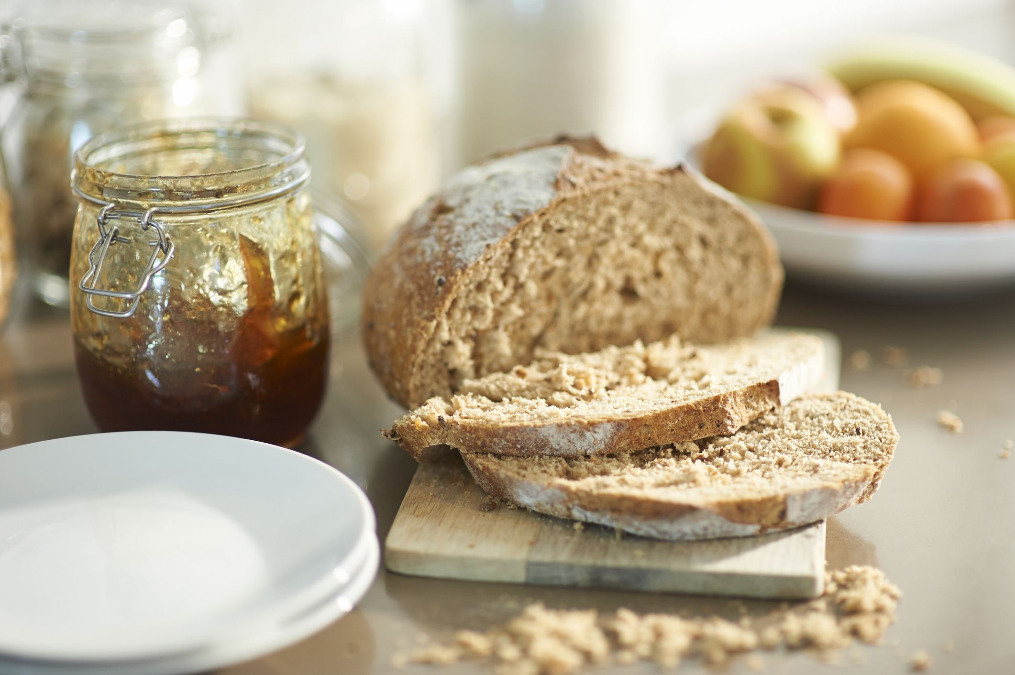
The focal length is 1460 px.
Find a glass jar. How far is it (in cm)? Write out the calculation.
Position in the image: (198, 279)
Endpoints: (177, 121), (219, 431)
Apparent size = √((219 − 177)² + (431 − 121)²) = 313 px
Physical size ≈ 12.2 cm
Distance from the camera = focal length × physical size / apparent size = 1460 × 12.2 / 313 = 56.9 cm
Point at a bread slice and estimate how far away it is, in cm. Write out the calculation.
Position in the image: (714, 474)
Endpoints: (480, 486), (891, 453)
Apparent size = √((891 − 480)² + (486 − 453)²) = 412 px
Physical size ≈ 15.6 cm
Distance from the camera = focal length × physical size / apparent size = 1460 × 15.6 / 412 = 55.3 cm
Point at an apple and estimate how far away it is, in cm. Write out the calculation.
Position in the image: (774, 148)
Endpoints: (702, 160), (837, 136)
Apparent size = √((837 − 702)² + (160 − 136)²) = 137 px
Physical size ≈ 7.5 cm
Distance from the camera = focal length × physical size / apparent size = 1460 × 7.5 / 137 = 79.9 cm
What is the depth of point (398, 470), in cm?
61.3
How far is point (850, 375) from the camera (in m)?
0.701
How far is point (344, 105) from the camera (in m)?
0.777
